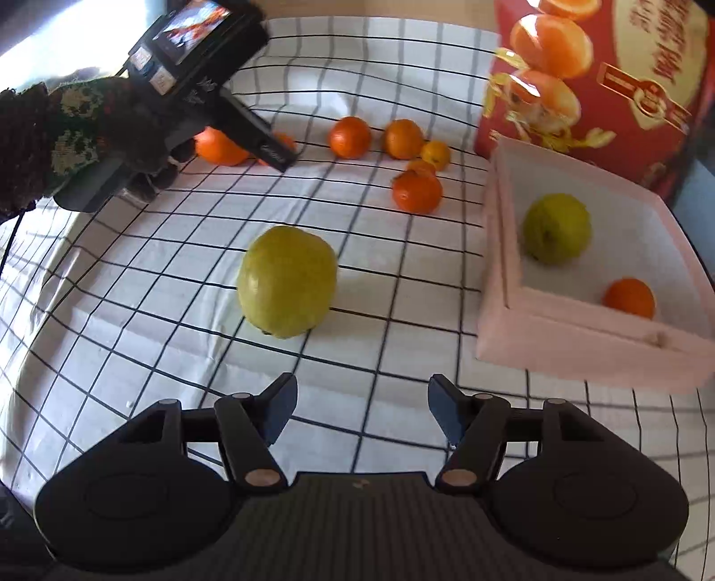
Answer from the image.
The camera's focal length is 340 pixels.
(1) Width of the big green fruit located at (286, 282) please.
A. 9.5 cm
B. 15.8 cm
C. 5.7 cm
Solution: C. 5.7 cm
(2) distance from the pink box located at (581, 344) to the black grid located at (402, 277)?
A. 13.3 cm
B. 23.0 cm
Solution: A. 13.3 cm
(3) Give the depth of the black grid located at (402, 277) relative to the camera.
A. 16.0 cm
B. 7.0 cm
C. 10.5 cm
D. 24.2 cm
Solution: D. 24.2 cm
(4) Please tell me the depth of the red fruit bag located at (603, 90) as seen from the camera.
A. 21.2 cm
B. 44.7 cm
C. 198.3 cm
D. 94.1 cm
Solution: A. 21.2 cm
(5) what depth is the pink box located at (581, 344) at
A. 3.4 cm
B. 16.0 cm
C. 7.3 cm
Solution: B. 16.0 cm
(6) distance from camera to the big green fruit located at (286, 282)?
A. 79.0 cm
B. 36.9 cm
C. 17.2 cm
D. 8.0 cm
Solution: C. 17.2 cm
